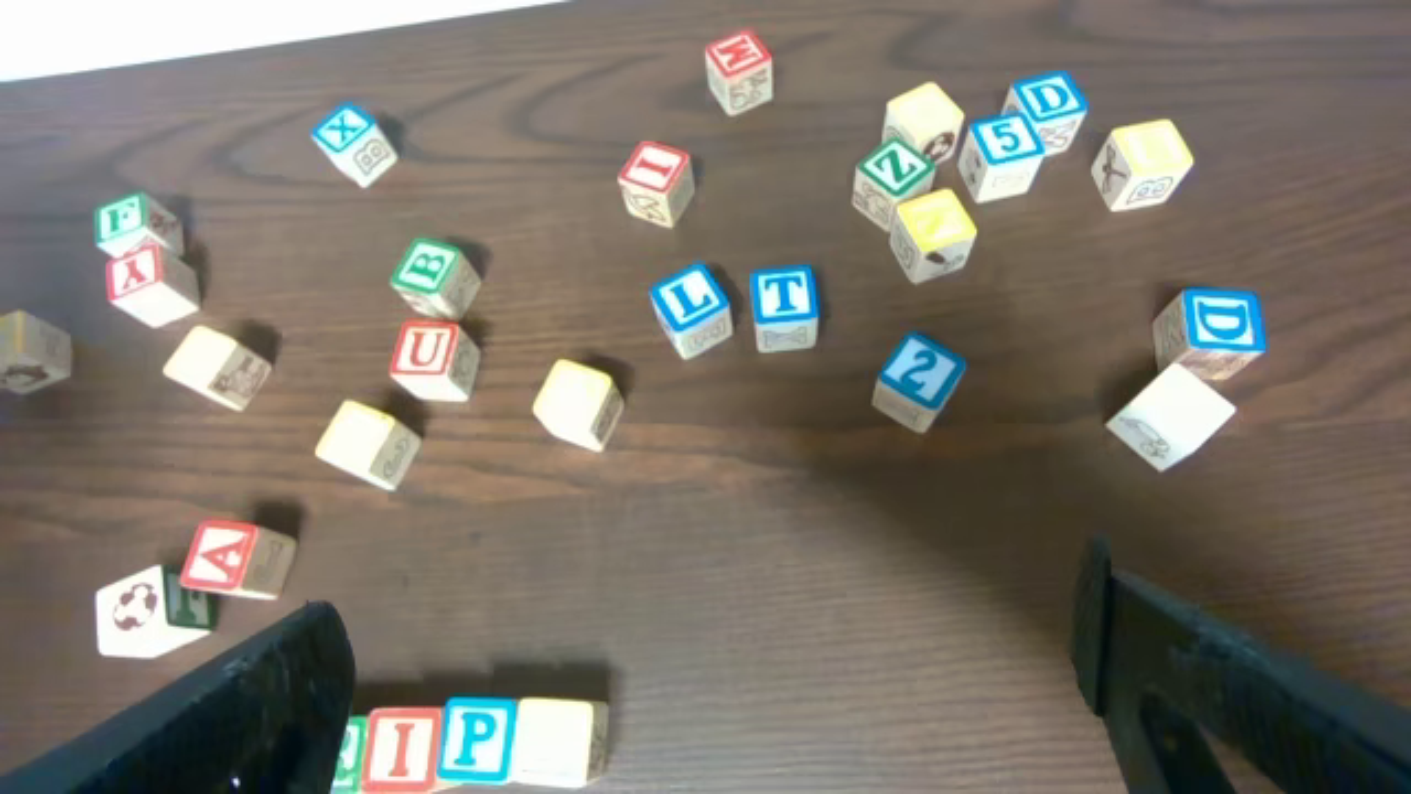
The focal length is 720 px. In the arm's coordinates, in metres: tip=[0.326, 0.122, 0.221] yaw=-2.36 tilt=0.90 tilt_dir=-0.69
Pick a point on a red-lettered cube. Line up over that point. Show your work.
Red-lettered cube: pixel (243, 552)
Spot straight below the gripper: (765, 720)
Offset right in the image: about -0.231 m
Offset up in the image: about 0.066 m
Image right, in the arm's axes = (cos(yaw), sin(yaw)) = (cos(-2.36), sin(-2.36)) = (-0.710, -0.704)
Image up, in the arm's axes = (-sin(yaw), cos(yaw)) = (0.704, -0.710)
Move = offset right * image right + offset up * image up = -0.231 * (-0.710, -0.704) + 0.066 * (0.704, -0.710) = (0.210, 0.116) m
Goal = tip + move = (0.326, 0.122) + (0.210, 0.116) = (0.536, 0.238) m
Length of the move = sqrt(0.210^2 + 0.116^2) = 0.240 m
Lined up to begin with (within 0.02 m)? 0.240 >= 0.02, so no
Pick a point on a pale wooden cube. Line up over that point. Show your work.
Pale wooden cube: pixel (217, 367)
Spot straight below the gripper: (765, 720)
Offset right in the image: about -0.271 m
Offset up in the image: about 0.161 m
Image right, in the arm's axes = (cos(yaw), sin(yaw)) = (cos(-2.36), sin(-2.36)) = (-0.710, -0.704)
Image up, in the arm's axes = (-sin(yaw), cos(yaw)) = (0.704, -0.710)
Move = offset right * image right + offset up * image up = -0.271 * (-0.710, -0.704) + 0.161 * (0.704, -0.710) = (0.306, 0.076) m
Goal = tip + move = (0.326, 0.122) + (0.306, 0.076) = (0.632, 0.198) m
Length of the move = sqrt(0.306^2 + 0.076^2) = 0.315 m
Lined up to begin with (within 0.02 m)? 0.315 >= 0.02, so no
